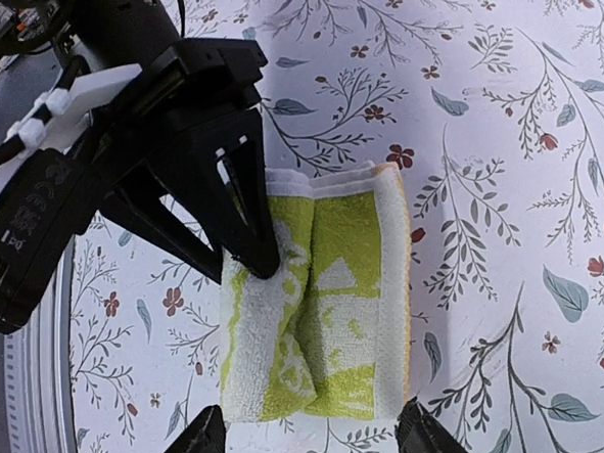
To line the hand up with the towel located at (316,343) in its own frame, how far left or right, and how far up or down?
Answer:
Move 4 millimeters to the right and 26 millimeters down.
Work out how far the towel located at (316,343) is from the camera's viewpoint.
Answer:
Depth: 163 millimeters.
